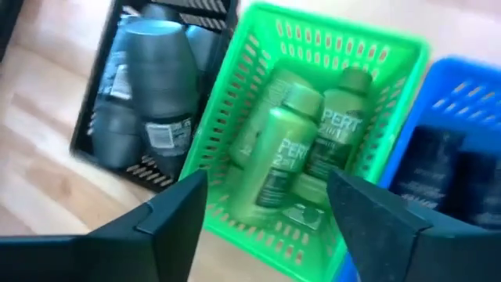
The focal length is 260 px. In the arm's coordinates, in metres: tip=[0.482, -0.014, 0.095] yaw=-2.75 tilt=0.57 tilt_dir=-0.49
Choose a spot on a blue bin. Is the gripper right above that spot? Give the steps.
Blue bin: pixel (458, 101)
Going straight down, the gripper lands at: (307, 173)
Offset right in the image ≈ 0.093 m
Offset up in the image ≈ 0.046 m
Image right, in the arm's axes = (cos(yaw), sin(yaw)) = (cos(-2.75), sin(-2.75)) = (-0.924, -0.382)
Image up, in the arm's axes = (-sin(yaw), cos(yaw)) = (0.382, -0.924)
Move = offset right × image right + offset up × image up = 0.093 × (-0.924, -0.382) + 0.046 × (0.382, -0.924) = (-0.068, -0.078) m
New position = tip + move = (0.482, -0.014) + (-0.068, -0.078) = (0.414, -0.092) m
Length of the move = √((-0.068)² + (-0.078)²) = 0.103 m
Lined up (within 0.02 m)? 0.103 ≥ 0.02, so no
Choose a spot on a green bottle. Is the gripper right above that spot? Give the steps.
Green bottle: pixel (277, 159)
Going straight down, the gripper lands at: (307, 173)
Offset right in the image ≈ -0.014 m
Offset up in the image ≈ 0.010 m
Image right, in the arm's axes = (cos(yaw), sin(yaw)) = (cos(-2.75), sin(-2.75)) = (-0.924, -0.382)
Image up, in the arm's axes = (-sin(yaw), cos(yaw)) = (0.382, -0.924)
Move = offset right × image right + offset up × image up = -0.014 × (-0.924, -0.382) + 0.010 × (0.382, -0.924) = (0.017, -0.004) m
New position = tip + move = (0.482, -0.014) + (0.017, -0.004) = (0.499, -0.018) m
Length of the move = √(0.017² + (-0.004)²) = 0.017 m
Lined up (within 0.02 m)? 0.017 < 0.02, so yes
